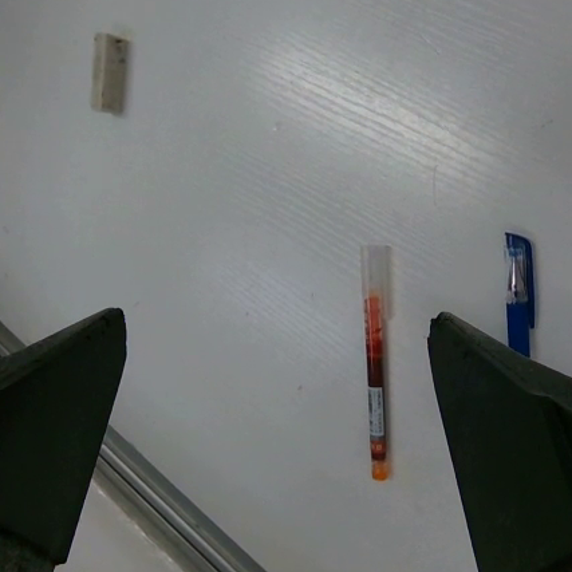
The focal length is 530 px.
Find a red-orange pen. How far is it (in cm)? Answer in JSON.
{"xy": [374, 255], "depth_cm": 30.6}
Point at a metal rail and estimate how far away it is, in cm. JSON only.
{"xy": [201, 547], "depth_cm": 39.6}
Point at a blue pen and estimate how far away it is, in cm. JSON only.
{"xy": [520, 252], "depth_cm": 26.7}
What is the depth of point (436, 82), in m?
0.28
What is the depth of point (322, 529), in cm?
34.3
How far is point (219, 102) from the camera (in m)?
0.35
